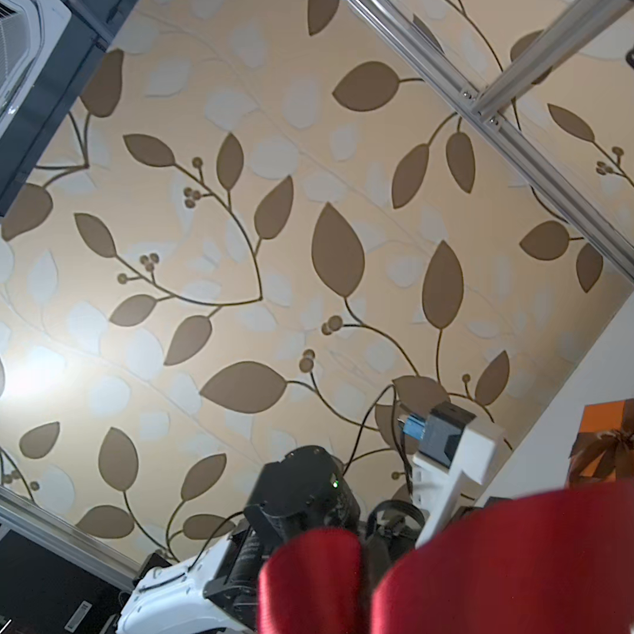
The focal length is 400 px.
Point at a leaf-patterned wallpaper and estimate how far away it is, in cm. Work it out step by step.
Position in the image: (270, 263)
Edges: (127, 554), (423, 84)
Apparent size = √((423 − 127)² + (554 − 84)²) = 555 px
True size ≈ 103.3 cm
Depth = focal length × true size ÷ apparent size = 400 × 103.3 ÷ 555 = 74.5 cm
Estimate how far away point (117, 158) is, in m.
0.68
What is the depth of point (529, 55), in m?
0.51
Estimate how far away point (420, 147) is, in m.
0.72
